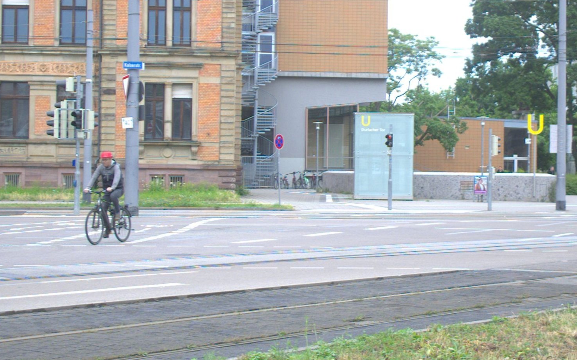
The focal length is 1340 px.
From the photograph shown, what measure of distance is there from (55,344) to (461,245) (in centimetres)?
1693

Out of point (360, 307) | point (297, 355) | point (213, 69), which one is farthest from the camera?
point (213, 69)

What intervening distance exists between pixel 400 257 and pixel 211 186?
36339 mm

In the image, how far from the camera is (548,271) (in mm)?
19469

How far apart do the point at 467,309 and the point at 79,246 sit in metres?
13.3

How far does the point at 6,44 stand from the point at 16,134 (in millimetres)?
4094

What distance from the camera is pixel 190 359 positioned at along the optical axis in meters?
10.0

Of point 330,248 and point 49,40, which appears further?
point 49,40

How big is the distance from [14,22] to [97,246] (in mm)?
36749

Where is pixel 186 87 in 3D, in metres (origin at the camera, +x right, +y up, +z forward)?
(-4.64, 4.17, 60.50)

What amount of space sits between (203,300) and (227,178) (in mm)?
46326

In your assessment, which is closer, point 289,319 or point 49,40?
point 289,319

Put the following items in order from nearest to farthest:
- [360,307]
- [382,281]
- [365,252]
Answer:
[360,307], [382,281], [365,252]

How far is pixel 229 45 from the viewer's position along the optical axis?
6035cm

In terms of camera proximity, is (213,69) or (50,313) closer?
(50,313)

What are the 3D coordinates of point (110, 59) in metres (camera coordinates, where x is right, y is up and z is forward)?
(-8.11, 5.46, 60.64)

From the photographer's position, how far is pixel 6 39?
6025cm

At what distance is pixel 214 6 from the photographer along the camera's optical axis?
60346 mm

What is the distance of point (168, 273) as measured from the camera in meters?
18.5

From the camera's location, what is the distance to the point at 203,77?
2377 inches

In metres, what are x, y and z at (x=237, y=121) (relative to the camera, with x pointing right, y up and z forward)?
(-2.33, 2.64, 60.45)

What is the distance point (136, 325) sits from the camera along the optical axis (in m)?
12.1

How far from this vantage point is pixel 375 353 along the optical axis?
9.77 meters
